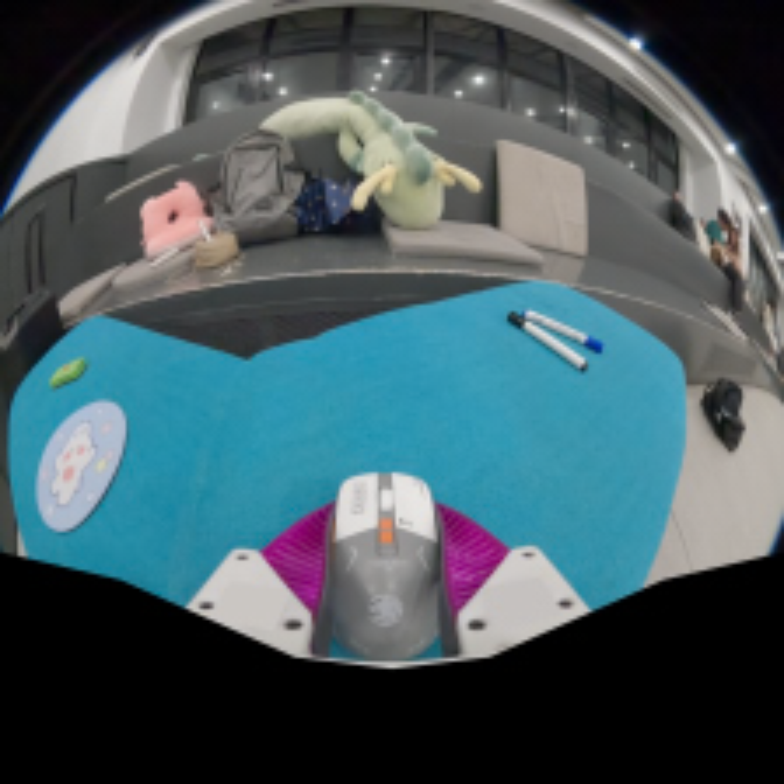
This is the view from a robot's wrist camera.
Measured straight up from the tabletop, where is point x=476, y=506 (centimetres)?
0.0 cm
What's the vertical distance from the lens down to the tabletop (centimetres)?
19.4 cm
